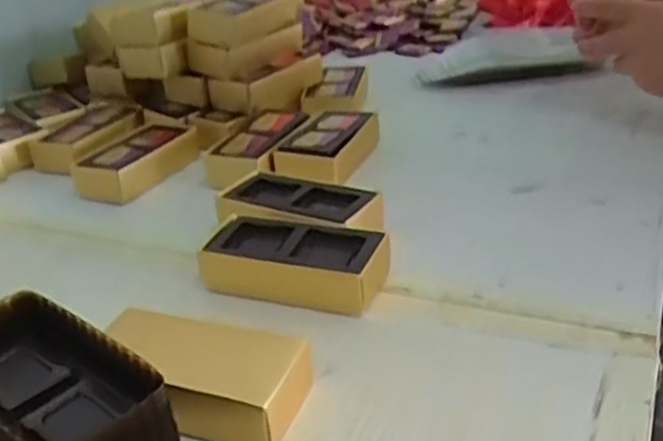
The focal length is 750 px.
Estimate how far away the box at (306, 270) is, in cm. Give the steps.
Opposite edges: (198, 253), (387, 277)
True size ≈ 12.5 cm
Size in pixels = √((387 - 198)² + (277 - 253)²) = 191 px
Depth = focal length · true size / size in pixels = 750 · 12.5 / 191 = 49.1 cm
